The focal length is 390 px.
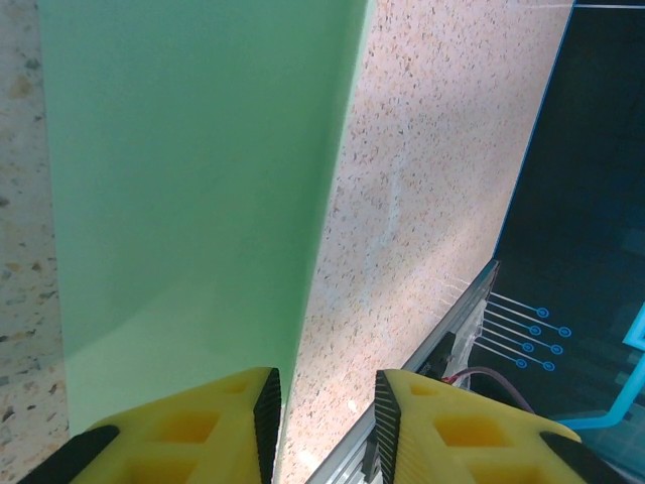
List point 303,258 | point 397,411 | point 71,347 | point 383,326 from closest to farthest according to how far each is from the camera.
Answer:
1. point 397,411
2. point 71,347
3. point 303,258
4. point 383,326

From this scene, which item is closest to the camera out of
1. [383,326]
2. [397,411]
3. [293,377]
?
[397,411]

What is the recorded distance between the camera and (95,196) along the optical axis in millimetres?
85

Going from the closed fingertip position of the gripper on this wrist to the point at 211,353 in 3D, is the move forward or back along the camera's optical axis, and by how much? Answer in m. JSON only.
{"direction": "forward", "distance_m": 0.041}

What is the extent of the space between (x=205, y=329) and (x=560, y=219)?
58.2 centimetres

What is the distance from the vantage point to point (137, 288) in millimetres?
101

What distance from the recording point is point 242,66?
10.4 centimetres

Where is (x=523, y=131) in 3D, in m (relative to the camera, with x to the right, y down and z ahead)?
(0.236, -0.129, 0.456)

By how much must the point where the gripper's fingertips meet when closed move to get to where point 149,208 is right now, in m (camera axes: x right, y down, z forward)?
(-0.044, -0.042, 0.003)

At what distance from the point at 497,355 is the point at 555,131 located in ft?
1.252

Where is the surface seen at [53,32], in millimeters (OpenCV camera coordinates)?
(-48, -38, 70)

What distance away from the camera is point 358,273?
212mm

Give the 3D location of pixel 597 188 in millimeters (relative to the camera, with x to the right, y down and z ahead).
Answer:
(372, -72, 526)

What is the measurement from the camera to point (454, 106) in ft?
0.802

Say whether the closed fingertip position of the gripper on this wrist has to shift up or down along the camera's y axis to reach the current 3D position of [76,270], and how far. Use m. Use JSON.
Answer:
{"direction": "up", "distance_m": 0.028}

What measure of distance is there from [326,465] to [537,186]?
19.06 inches

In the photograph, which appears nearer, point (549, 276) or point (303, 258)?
point (303, 258)

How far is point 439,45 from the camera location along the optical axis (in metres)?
0.199

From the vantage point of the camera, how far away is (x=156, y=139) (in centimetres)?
9.2

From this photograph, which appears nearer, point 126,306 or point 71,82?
point 71,82

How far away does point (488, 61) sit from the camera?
26.8cm

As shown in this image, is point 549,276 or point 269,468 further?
point 549,276

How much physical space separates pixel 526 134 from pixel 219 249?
0.471m

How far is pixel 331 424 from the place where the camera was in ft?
0.849

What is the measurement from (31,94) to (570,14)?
58.4 centimetres

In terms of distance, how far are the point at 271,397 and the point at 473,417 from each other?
40 millimetres

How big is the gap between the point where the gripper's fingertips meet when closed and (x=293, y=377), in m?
0.106
